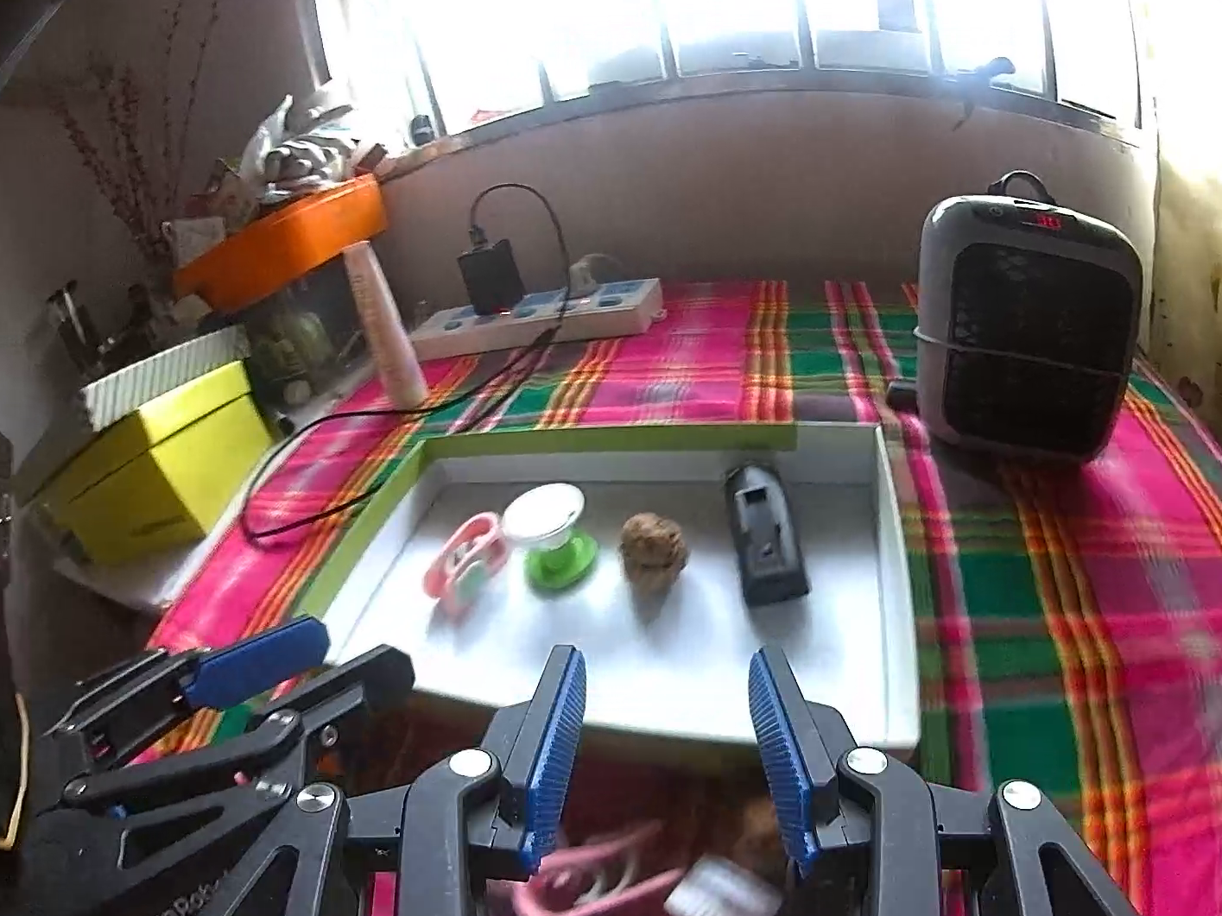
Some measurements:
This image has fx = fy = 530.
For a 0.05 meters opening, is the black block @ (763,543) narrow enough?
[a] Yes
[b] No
[a]
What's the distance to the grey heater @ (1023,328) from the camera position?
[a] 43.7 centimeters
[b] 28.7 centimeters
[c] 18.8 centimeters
[c]
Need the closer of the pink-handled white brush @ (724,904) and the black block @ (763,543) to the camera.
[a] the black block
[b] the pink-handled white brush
[b]
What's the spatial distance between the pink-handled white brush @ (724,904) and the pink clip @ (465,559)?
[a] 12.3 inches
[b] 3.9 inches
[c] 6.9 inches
[c]
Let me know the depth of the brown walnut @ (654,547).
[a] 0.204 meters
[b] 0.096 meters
[a]
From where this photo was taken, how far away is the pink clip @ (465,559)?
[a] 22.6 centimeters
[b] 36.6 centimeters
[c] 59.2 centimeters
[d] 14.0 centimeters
[a]
